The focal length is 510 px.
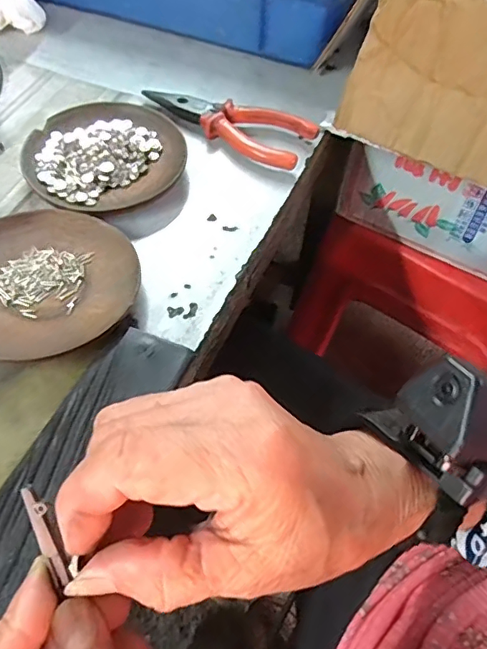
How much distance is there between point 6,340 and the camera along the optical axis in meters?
0.280

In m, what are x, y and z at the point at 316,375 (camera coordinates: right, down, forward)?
(0.067, 0.047, 0.471)

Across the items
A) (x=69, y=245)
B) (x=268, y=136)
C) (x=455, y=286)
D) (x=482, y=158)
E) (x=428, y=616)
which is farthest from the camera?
(x=455, y=286)

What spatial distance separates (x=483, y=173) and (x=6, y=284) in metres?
0.332

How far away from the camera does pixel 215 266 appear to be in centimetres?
33.8

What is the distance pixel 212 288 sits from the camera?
0.328 meters

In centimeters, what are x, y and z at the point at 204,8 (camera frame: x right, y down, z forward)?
(-3.5, -28.0, 45.5)

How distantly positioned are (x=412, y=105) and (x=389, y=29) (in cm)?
5.5

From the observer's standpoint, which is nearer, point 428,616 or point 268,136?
point 428,616

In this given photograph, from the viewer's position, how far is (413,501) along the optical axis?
19.9 centimetres

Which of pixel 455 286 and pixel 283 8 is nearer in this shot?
pixel 283 8

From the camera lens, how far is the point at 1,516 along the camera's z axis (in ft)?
0.781

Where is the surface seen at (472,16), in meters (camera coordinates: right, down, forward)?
(0.150, -0.203, 0.337)

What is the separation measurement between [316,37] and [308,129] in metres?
0.102

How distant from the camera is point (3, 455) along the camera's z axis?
26.6 cm

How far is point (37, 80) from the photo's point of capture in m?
0.443

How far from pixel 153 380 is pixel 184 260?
0.322 feet

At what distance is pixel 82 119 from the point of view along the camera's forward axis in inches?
15.52

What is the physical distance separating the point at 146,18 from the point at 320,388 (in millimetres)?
385

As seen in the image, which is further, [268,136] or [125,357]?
[268,136]

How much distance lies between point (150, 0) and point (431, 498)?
481mm

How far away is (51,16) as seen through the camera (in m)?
0.501

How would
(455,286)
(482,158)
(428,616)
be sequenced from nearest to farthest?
(428,616)
(482,158)
(455,286)
